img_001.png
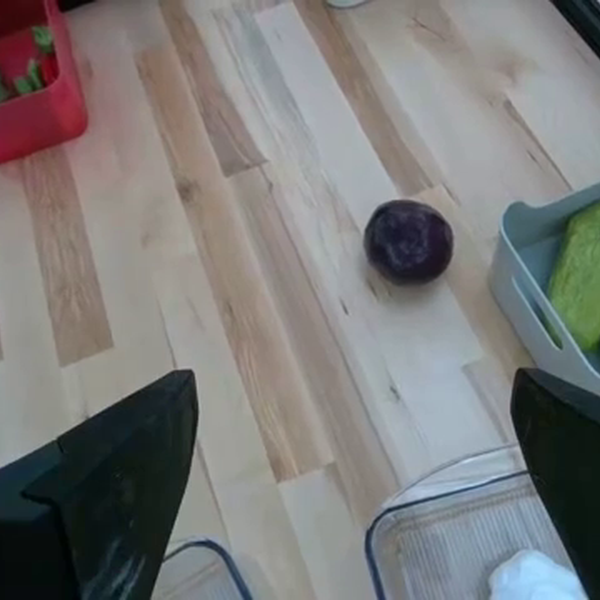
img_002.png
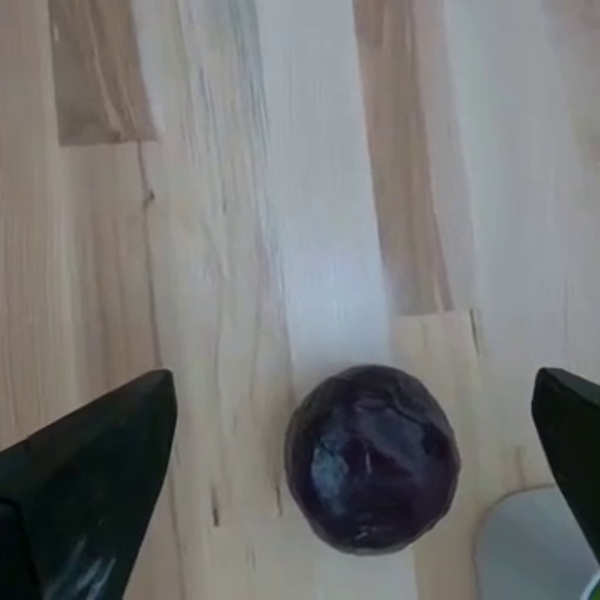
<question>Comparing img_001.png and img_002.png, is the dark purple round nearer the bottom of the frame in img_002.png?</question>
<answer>yes</answer>
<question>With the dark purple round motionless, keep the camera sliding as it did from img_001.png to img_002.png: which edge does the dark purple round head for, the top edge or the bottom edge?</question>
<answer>the bottom edge</answer>
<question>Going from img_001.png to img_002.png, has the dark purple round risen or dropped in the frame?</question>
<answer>dropped</answer>
